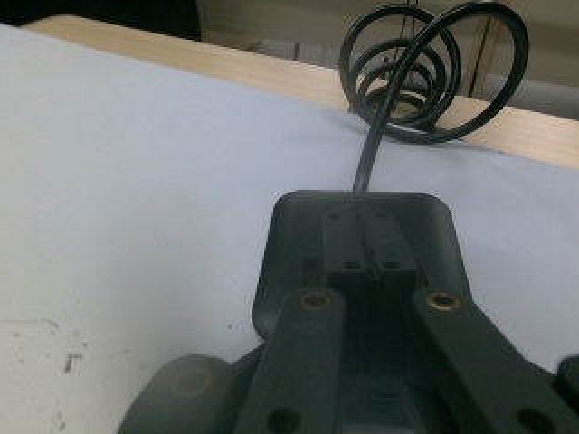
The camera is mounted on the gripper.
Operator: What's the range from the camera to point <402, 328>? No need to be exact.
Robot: 8cm
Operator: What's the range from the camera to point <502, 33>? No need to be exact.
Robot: 112cm
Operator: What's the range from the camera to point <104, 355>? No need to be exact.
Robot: 16cm
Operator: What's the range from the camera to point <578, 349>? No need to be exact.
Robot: 15cm
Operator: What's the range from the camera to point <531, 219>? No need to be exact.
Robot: 20cm
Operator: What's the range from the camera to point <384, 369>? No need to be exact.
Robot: 8cm
